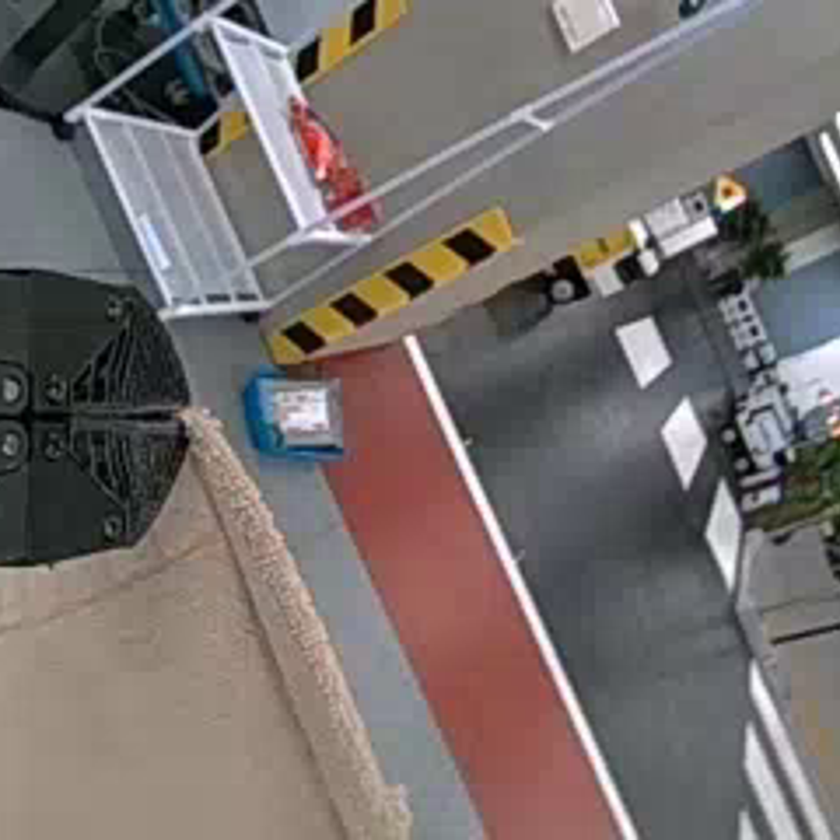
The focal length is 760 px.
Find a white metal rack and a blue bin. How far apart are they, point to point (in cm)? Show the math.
White metal rack: pixel (173, 211), depth ≈ 197.5 cm
Blue bin: pixel (260, 418), depth ≈ 198.6 cm
Difference across the image ≈ 58.6 cm
Depth difference = 198.6 - 197.5 = 1.1 cm
Total distance = √(difference across the image² + depth difference²) = √(58.6² + 1.1²) = 58.6 cm
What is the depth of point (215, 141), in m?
2.130
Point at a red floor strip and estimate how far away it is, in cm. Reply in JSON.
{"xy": [453, 593], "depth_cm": 257.3}
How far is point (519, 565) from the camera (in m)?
3.112
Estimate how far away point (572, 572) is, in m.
3.548
